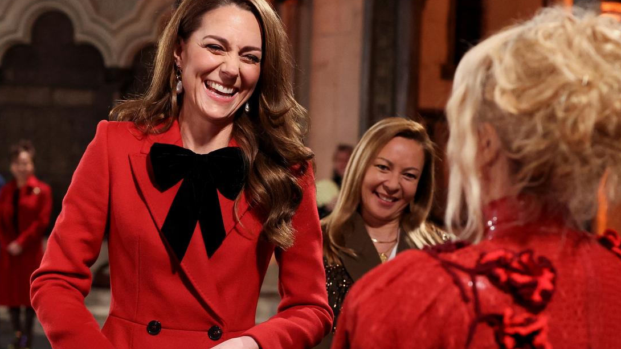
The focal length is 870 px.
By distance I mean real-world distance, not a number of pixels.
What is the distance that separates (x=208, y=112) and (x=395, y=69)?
7913 mm

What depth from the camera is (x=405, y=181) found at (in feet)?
10.6

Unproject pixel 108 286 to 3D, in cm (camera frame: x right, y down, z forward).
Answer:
(-208, 115, 902)

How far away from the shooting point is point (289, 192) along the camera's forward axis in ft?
6.93

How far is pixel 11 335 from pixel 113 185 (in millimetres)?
6764

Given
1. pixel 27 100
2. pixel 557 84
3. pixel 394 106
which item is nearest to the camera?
pixel 557 84

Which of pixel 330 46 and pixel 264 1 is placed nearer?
pixel 264 1

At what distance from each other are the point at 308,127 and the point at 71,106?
403 inches

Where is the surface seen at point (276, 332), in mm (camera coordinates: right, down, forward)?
(-79, 361, 1992)

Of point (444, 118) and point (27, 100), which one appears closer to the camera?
point (444, 118)

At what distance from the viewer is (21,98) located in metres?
12.0

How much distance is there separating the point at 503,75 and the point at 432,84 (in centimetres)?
1015

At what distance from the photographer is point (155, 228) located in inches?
79.9

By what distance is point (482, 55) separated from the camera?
1.29 metres

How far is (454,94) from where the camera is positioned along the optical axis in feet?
4.32

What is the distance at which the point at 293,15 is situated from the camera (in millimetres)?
10549

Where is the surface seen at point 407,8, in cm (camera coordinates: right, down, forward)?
(109, -187, 978)

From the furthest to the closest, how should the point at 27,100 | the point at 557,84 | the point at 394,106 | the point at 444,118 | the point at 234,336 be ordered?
the point at 27,100 > the point at 394,106 > the point at 234,336 > the point at 444,118 > the point at 557,84

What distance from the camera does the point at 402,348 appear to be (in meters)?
1.23

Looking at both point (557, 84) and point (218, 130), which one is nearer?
point (557, 84)

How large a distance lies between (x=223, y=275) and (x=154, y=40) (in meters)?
9.02

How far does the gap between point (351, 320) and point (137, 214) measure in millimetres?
892

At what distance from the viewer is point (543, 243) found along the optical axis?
51.4 inches
